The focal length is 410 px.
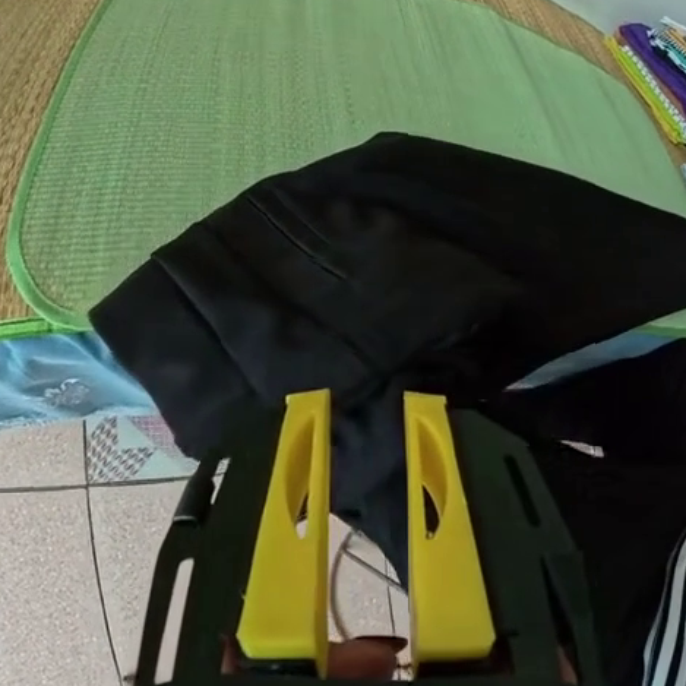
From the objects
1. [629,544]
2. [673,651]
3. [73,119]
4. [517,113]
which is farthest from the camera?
[517,113]

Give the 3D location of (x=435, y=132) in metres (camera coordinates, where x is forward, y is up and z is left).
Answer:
(0.483, 0.269, -0.111)

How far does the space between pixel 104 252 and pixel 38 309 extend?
0.072 m

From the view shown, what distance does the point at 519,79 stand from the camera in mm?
611

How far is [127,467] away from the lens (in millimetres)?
753

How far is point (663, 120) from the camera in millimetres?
806

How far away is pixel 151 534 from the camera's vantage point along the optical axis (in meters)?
0.729

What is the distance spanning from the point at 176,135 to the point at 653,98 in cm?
116.2

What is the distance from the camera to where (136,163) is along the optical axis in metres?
0.354

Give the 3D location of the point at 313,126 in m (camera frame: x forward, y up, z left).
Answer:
(0.428, 0.240, 0.034)

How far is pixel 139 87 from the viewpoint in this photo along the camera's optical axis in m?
0.386

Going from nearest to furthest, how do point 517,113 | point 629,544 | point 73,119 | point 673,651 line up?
1. point 673,651
2. point 629,544
3. point 73,119
4. point 517,113

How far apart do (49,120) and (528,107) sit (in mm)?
665

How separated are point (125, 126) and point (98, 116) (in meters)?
0.038

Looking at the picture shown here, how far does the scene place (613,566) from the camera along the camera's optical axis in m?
0.237

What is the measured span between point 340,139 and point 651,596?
0.519m

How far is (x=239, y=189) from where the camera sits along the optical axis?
37.4 centimetres

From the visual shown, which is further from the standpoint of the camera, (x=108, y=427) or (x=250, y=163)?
(x=108, y=427)

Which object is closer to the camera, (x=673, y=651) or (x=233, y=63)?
(x=673, y=651)

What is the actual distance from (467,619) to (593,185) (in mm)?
653

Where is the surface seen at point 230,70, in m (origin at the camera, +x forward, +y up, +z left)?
(0.427, 0.323, 0.133)

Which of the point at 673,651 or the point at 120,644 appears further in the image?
the point at 120,644

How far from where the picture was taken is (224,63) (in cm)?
42.9
